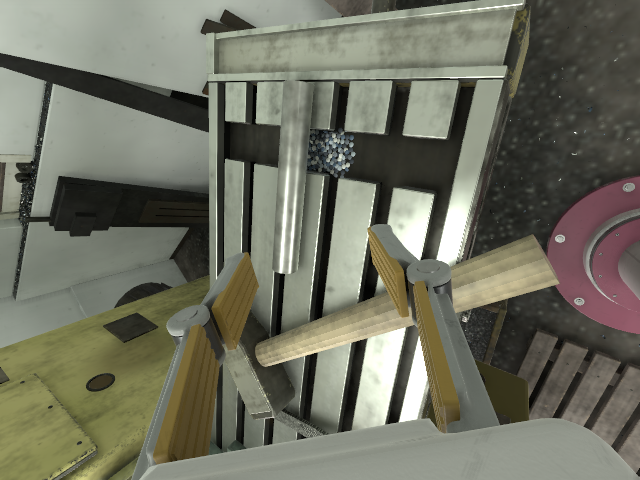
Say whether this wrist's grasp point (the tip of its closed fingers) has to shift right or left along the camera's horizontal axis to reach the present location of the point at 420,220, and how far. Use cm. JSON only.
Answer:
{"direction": "right", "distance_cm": 9.3}

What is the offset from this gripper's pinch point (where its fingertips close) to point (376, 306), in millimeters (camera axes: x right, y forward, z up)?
(56, 107, -43)

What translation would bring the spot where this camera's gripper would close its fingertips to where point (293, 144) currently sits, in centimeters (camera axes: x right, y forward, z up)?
(-2.1, 12.3, 10.8)

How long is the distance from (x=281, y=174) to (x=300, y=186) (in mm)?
22

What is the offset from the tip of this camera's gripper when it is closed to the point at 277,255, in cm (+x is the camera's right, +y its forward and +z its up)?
(-4.1, 15.9, 0.0)

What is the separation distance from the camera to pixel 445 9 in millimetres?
232

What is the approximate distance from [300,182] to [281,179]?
1.9 cm

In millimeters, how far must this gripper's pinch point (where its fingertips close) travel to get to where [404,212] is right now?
138

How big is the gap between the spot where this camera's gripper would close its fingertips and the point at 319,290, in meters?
0.21

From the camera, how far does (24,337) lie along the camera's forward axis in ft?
5.10

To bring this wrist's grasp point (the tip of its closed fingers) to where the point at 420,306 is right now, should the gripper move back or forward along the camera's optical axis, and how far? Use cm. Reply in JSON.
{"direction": "back", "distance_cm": 6.8}

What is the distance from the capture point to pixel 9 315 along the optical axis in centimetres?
156.8

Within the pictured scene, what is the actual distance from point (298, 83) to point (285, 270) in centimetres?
18.4

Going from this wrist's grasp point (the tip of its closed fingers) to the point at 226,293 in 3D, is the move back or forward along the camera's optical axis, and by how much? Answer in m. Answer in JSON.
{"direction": "back", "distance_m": 0.030}

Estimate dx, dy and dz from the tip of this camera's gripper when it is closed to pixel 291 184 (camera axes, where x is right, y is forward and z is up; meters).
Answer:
(-0.024, 0.134, 0.072)

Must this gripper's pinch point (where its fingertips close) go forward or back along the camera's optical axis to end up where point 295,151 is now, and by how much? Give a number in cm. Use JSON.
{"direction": "forward", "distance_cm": 12.5}

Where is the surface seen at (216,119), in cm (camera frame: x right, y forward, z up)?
(-12.7, 38.0, 14.8)

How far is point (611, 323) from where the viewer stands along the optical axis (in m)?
0.97

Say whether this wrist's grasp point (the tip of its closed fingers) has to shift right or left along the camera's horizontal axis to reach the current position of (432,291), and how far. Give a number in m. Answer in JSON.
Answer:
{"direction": "right", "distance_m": 0.045}

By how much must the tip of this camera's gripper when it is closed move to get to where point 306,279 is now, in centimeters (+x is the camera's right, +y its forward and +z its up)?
(-1.1, 18.1, -2.8)
